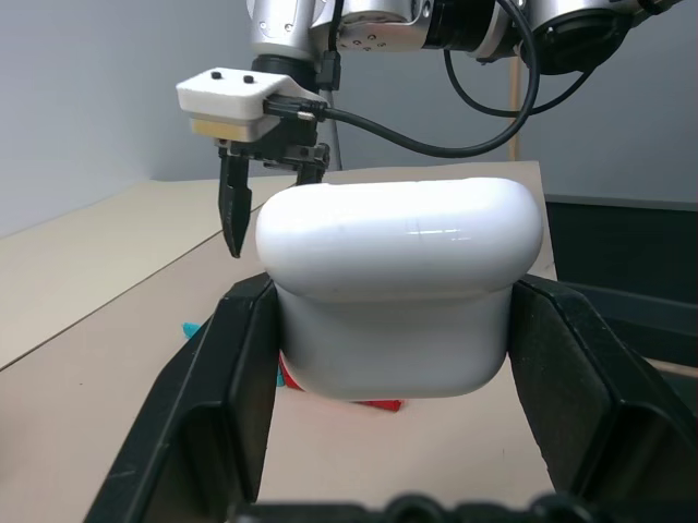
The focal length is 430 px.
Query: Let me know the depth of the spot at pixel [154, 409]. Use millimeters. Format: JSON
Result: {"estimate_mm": 61}
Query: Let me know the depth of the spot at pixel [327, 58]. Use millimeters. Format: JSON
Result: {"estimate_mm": 299}
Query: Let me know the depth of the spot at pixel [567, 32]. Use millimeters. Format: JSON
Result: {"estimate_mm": 281}
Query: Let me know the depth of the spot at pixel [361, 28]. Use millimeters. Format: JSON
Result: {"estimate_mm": 295}
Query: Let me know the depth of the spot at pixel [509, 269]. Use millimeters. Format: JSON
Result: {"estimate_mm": 74}
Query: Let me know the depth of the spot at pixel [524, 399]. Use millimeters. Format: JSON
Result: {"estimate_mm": 84}
